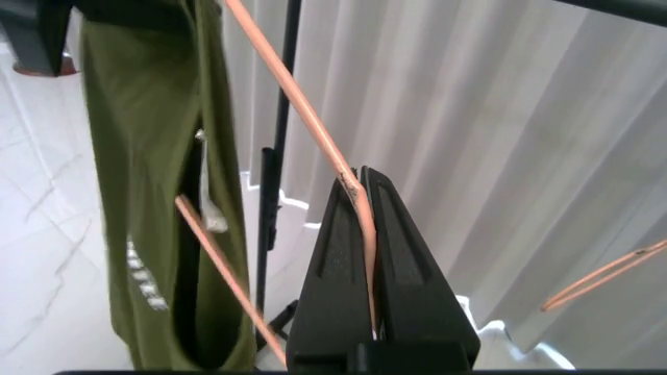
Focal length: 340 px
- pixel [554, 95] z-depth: 34.8 in
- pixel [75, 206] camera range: 57.2 in
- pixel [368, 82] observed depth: 47.7 in
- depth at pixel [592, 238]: 38.1 in
